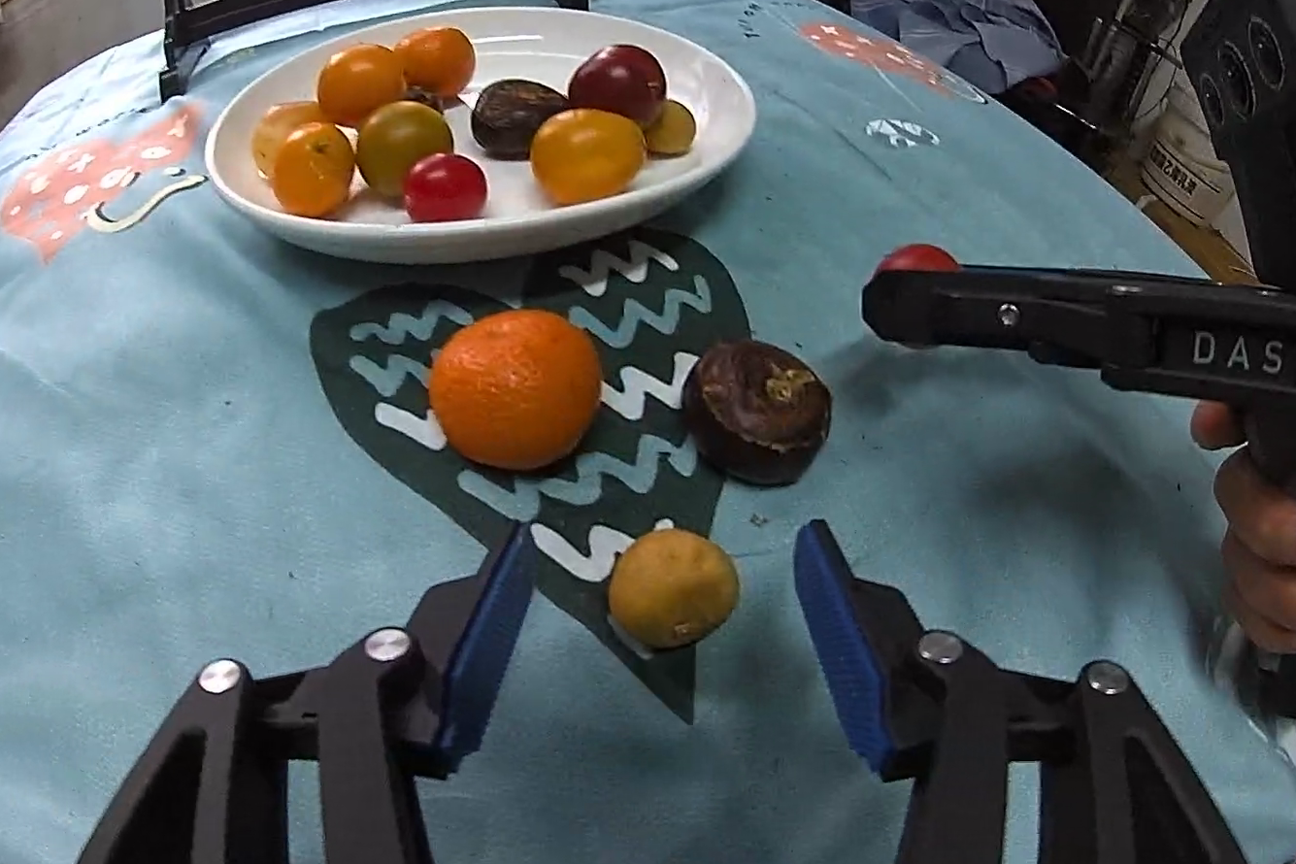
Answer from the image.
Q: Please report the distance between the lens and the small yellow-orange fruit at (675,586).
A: The small yellow-orange fruit at (675,586) sits about 0.117 meters away.
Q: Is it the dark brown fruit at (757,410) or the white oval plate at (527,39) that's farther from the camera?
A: The white oval plate.
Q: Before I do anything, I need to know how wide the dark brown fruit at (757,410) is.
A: I'd put it at 0.040 meters.
